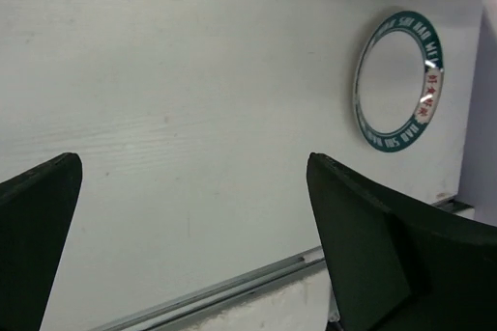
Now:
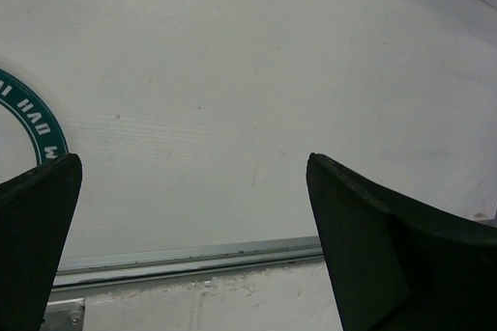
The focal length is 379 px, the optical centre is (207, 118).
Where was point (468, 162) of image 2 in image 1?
[422, 148]
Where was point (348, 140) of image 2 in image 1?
[288, 162]
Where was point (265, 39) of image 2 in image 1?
[170, 83]
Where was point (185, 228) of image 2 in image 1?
[120, 298]
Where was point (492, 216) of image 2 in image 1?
[455, 193]
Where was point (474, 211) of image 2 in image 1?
[436, 192]
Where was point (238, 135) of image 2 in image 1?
[160, 190]
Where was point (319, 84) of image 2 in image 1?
[243, 114]
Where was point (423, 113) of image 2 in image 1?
[365, 113]
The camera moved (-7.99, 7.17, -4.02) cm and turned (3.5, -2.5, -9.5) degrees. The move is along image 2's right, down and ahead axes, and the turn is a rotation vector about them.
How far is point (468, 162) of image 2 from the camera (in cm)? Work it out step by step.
In image 1: (422, 148)
Lens distortion: small
Corrected for the turn = (422, 148) rotated by (-3.5, 2.5, 9.5) degrees = (436, 210)
Shift in y = 210 − 162 = 48 px
Pixels from centre = 210 − 118 = 92 px
Depth = (focal length × move down − pixels from centre × move ahead) / shift = (379 × 7.17 − 92 × (-4.02)) / 48 = (2717.43 − (-369.84)) / 48 = 3087.27 / 48 = 64.3 cm
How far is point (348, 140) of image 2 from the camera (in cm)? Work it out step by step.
In image 1: (288, 162)
Lens distortion: small
Corrected for the turn = (288, 162) rotated by (-3.5, 2.5, 9.5) degrees = (296, 201)
Shift in y = 201 − 140 = 61 px
Pixels from centre = 201 − 118 = 83 px
Depth = (focal length × move down − pixels from centre × move ahead) / shift = (379 × 7.17 − 83 × (-4.02)) / 61 = (2717.43 − (-333.66)) / 61 = 3051.09 / 61 = 50.0 cm
